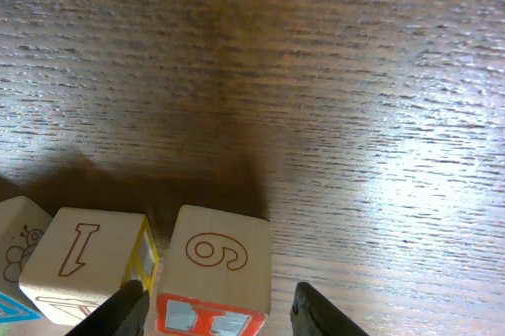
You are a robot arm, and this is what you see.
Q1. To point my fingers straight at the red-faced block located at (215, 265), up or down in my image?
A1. Up.

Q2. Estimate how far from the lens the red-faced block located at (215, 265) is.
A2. 9.0 cm.

